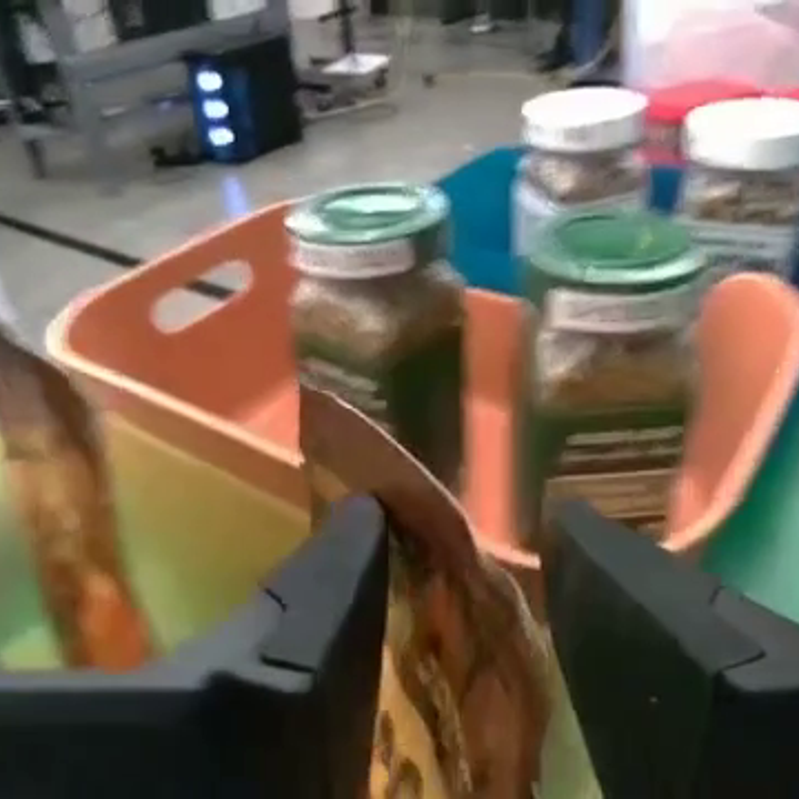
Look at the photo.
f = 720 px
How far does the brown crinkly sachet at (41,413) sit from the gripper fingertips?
approx. 9.1 centimetres
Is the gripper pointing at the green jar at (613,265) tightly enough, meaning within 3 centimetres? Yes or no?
no
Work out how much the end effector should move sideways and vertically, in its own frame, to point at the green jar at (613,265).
right by 4.0 centimetres and up by 2.9 centimetres
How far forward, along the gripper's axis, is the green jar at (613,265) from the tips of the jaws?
approx. 7.1 centimetres
